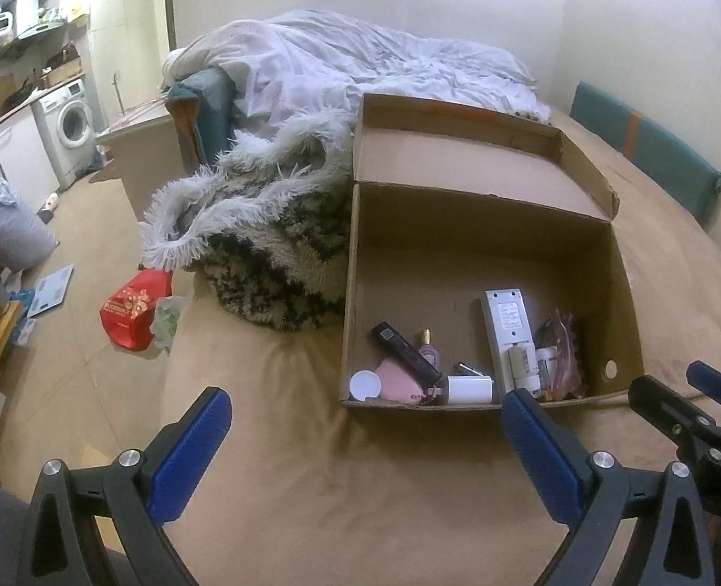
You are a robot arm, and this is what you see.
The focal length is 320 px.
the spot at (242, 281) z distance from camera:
33.4 cm
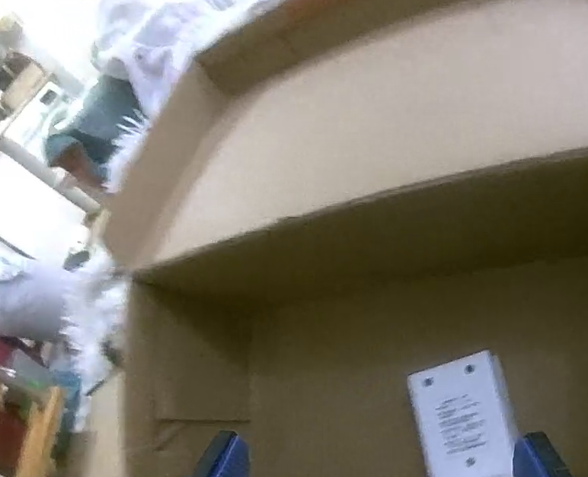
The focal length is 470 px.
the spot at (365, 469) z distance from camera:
24.3 cm
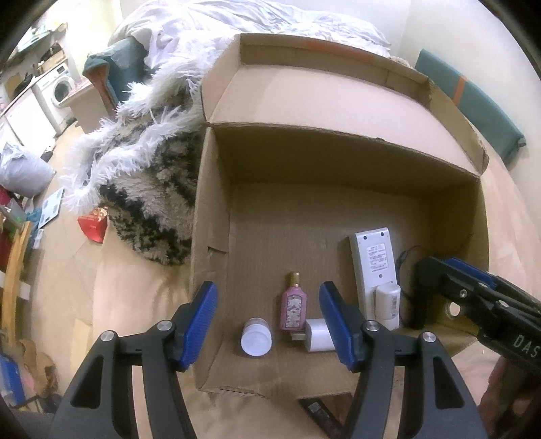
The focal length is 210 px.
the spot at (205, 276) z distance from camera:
13.0 cm
